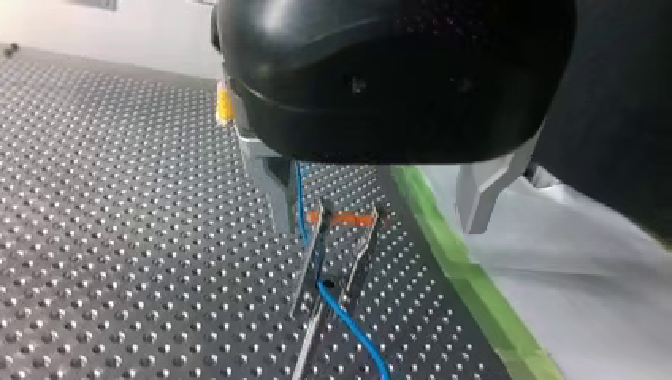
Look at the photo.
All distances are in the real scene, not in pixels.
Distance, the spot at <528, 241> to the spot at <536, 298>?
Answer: It comes to 12.7 centimeters.
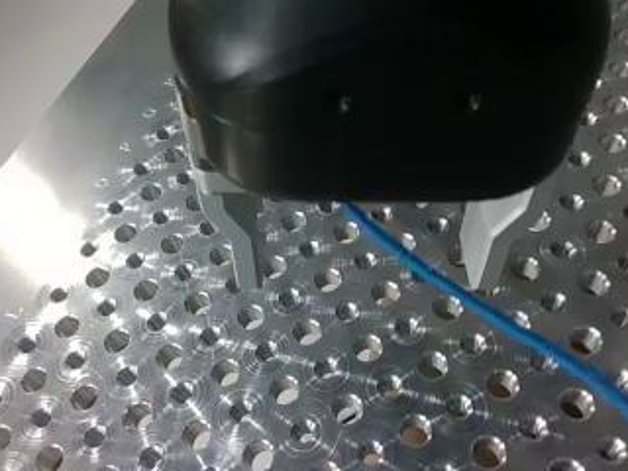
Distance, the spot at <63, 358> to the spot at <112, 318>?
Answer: It comes to 2.0 centimeters.
